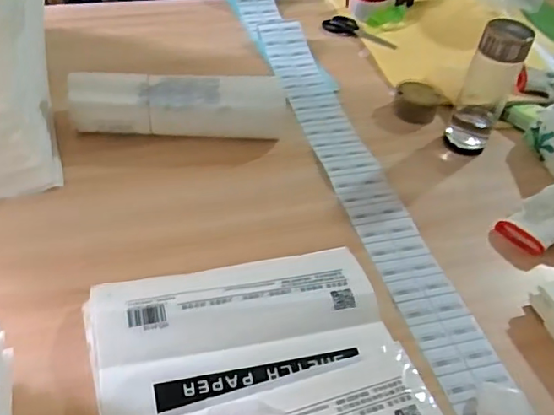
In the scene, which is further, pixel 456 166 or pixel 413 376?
pixel 456 166

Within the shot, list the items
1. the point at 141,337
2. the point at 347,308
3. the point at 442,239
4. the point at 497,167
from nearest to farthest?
1. the point at 141,337
2. the point at 347,308
3. the point at 442,239
4. the point at 497,167

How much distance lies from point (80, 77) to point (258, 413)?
0.528 metres

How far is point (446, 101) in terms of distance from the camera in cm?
94.1

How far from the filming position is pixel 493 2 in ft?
3.592

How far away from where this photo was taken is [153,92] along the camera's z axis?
76.9 centimetres

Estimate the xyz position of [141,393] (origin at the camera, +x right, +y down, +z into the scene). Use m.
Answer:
(-0.126, 0.172, 0.511)

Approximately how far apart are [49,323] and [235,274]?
0.665 ft

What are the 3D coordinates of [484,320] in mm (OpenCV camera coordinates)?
(240, 133, 669)

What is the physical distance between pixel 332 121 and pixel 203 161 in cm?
21.5

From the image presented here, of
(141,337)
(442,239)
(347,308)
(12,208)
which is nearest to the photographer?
(141,337)

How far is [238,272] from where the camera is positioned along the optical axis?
623mm

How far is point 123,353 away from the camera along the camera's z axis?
533mm

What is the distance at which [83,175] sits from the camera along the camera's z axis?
0.743 m

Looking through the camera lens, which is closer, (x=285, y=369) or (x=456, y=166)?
(x=285, y=369)

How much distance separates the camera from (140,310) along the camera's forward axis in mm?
560

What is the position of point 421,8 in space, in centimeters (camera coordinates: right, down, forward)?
(28.9, -39.9, 117.4)

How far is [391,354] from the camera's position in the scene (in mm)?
572

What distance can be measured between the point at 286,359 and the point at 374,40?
0.731 meters

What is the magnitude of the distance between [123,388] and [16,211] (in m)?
0.286

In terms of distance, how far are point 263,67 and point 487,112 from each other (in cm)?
37.6

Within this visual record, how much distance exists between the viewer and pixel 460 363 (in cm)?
60.4

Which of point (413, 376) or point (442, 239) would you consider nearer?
point (413, 376)
